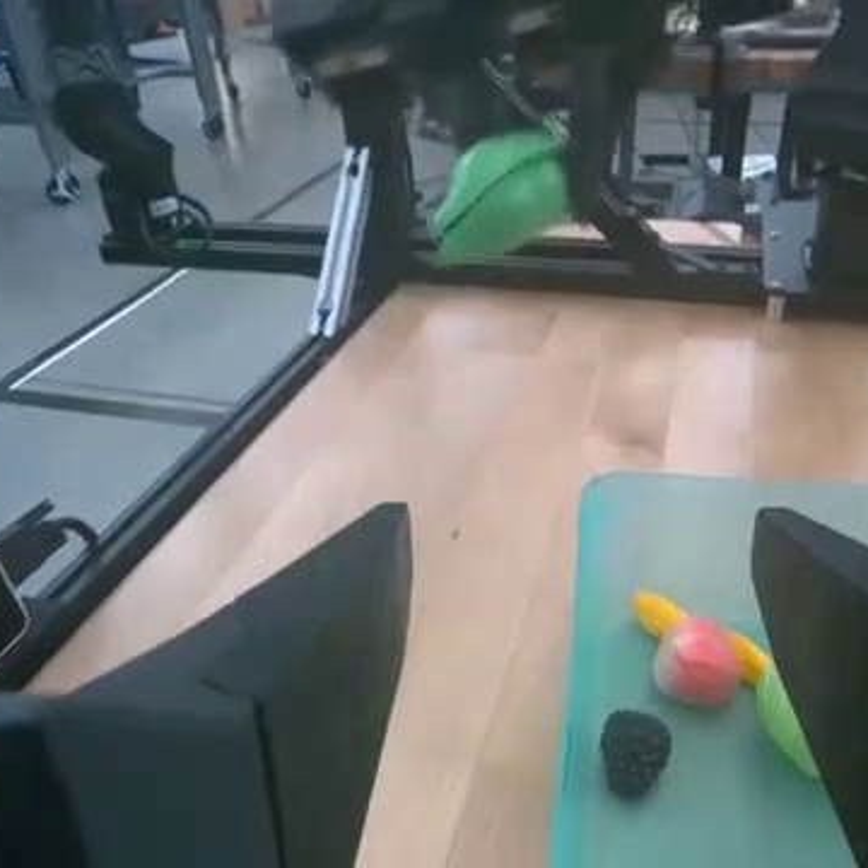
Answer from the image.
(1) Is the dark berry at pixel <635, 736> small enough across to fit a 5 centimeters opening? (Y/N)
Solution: Y
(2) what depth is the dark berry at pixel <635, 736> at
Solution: Depth: 0.258 meters.
